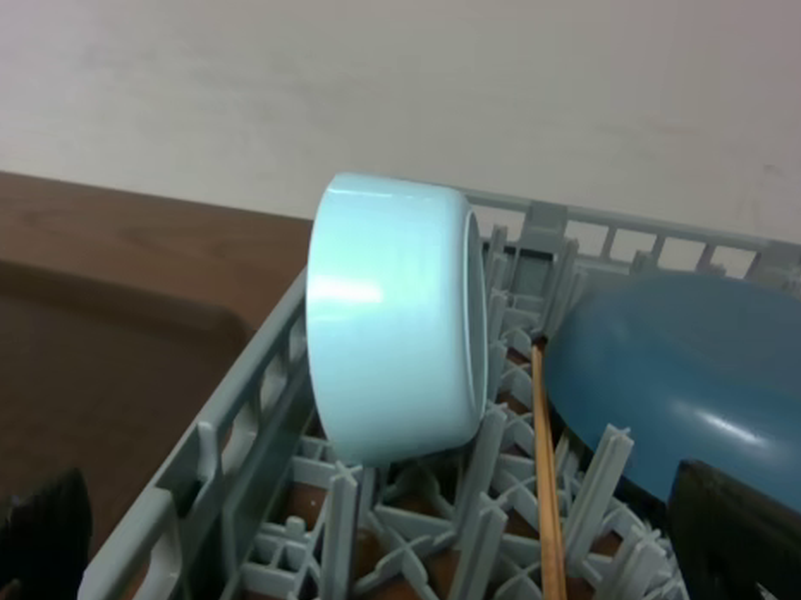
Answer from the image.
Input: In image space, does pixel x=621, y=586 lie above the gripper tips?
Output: No
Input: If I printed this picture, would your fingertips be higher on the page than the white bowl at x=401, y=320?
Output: No
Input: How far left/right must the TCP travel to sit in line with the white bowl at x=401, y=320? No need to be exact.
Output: 5 millimetres right
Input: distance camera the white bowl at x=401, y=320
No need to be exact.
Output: Roughly 175 millimetres
